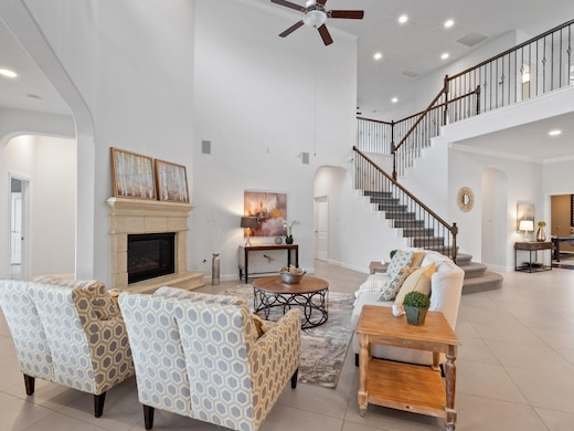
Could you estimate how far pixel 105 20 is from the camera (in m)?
4.08

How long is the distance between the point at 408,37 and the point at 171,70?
6.31 m

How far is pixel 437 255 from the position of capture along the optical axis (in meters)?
3.53

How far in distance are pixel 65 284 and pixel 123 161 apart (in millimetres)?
2705

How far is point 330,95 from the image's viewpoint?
7.94 meters

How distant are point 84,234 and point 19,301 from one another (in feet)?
6.69

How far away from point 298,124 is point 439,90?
5.28 meters

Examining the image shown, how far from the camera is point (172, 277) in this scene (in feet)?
17.3

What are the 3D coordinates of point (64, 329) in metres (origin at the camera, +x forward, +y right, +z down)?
(2.02, -1.50, 0.77)

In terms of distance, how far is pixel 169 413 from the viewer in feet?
7.11

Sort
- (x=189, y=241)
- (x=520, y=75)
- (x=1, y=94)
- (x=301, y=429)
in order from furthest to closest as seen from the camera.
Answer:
(x=520, y=75) → (x=189, y=241) → (x=1, y=94) → (x=301, y=429)

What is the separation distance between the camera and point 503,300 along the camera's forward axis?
5090mm

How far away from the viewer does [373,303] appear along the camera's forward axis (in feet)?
10.4

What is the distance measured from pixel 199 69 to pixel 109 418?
632 cm

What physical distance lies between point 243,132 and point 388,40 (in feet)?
16.4

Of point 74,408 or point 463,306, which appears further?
point 463,306

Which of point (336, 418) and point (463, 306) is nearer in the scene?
point (336, 418)

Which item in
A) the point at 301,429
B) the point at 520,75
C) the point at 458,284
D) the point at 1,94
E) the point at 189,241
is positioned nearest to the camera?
the point at 301,429

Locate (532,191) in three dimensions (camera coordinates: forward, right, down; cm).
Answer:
(826, 674, -65)

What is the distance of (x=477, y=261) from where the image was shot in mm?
7204

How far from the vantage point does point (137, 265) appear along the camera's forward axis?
4.93 meters

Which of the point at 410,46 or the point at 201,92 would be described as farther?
the point at 410,46

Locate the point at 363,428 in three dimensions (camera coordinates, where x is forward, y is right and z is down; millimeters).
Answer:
(2007, 516, 1432)
